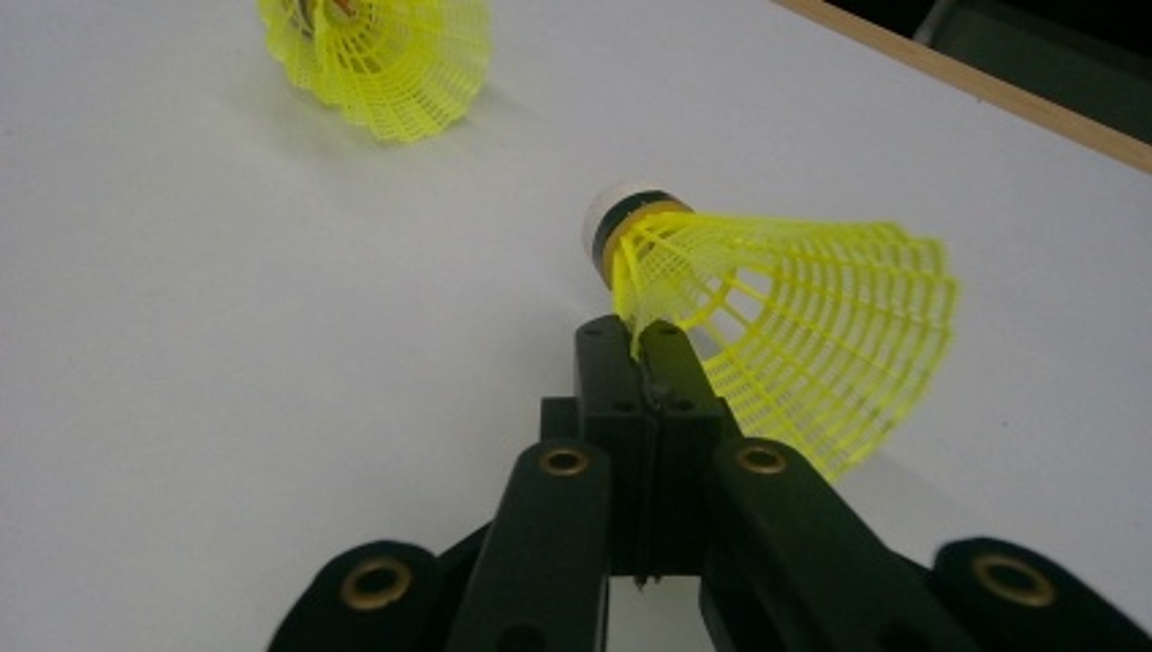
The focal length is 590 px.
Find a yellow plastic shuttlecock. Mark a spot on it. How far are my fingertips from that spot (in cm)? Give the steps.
Where the fingertips would meet: pixel (621, 360), depth ≈ 11.2 cm
Yellow plastic shuttlecock: pixel (387, 58), depth ≈ 23.0 cm
Forward = object depth - fingertip depth = 23.0 - 11.2 = 11.8 cm
Right of the fingertips ≈ -8.2 cm
Down from the fingertips ≈ -11.1 cm
Distance = √(forward² + right² + down²) = √(11.8² + (-8.2)² + (-11.1)²) = 18.2 cm
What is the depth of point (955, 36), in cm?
131.5
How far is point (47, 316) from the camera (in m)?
0.152
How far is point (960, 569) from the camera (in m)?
0.056
